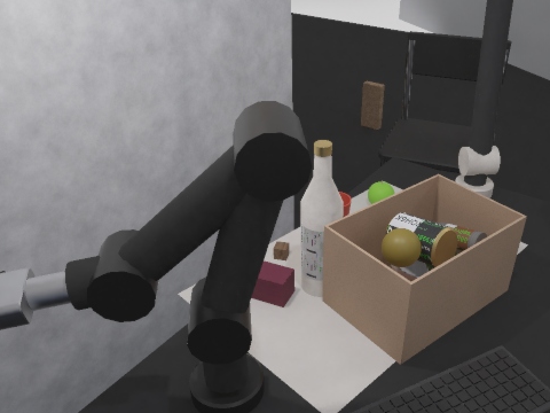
The distance from the ball near [401, 247] to the can near [429, 236] is sixty-five millimetres.
Comparing the surface at [426, 215] and the ball near [401, 247], the smaller distance from the camera belongs to the ball near [401, 247].
Along the camera's viewing axis, the bottle near [316, 217] is nine hundred forty-seven millimetres out.
